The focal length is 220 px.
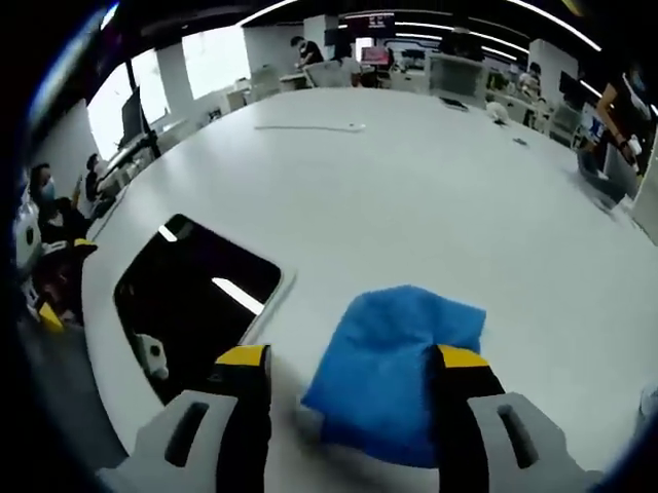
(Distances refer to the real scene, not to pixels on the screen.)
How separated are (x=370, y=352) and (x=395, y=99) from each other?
29.67 inches

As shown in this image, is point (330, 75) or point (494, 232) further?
point (330, 75)

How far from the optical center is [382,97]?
0.60 meters

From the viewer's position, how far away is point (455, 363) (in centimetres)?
8.2

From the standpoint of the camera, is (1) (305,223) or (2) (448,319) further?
(1) (305,223)

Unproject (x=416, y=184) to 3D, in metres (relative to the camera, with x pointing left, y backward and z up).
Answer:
(-0.086, -0.235, 0.079)

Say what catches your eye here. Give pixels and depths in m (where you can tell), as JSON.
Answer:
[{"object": "blue cleaning cloth", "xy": [396, 370], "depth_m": 0.103}, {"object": "mirror", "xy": [190, 303]}]

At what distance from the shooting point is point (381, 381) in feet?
0.33

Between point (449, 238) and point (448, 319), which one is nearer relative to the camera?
point (448, 319)

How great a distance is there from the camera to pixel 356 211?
21.1 cm

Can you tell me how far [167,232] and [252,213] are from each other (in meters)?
0.13

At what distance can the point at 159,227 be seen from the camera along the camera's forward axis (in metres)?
0.24

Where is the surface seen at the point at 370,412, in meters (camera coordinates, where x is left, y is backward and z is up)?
(-0.014, -0.087, -0.081)

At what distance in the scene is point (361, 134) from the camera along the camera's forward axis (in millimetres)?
349

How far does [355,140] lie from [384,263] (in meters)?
0.26

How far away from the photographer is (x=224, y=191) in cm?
26.6

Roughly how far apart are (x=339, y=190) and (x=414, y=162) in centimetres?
12.0

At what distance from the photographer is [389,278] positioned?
6.28 inches
